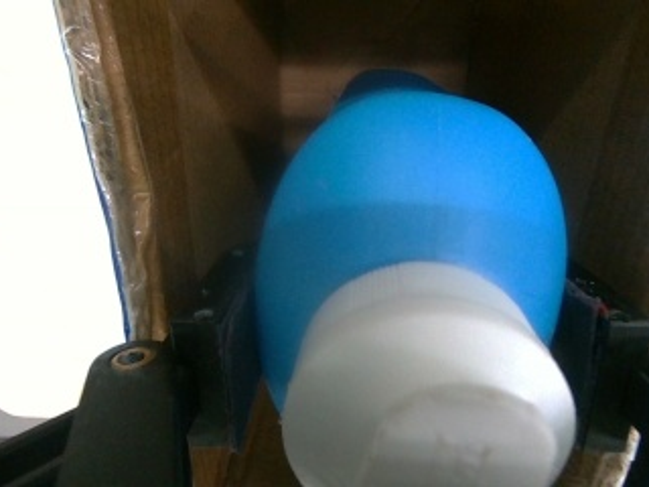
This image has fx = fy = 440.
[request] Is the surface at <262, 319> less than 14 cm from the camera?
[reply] Yep
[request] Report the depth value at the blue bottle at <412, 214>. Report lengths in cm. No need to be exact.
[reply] 7
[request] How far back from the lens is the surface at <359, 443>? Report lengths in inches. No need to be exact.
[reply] 2
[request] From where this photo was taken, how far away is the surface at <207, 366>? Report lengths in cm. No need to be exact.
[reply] 7
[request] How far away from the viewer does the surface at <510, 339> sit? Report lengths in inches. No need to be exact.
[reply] 2
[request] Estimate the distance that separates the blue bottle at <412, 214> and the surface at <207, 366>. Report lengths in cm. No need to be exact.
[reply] 4
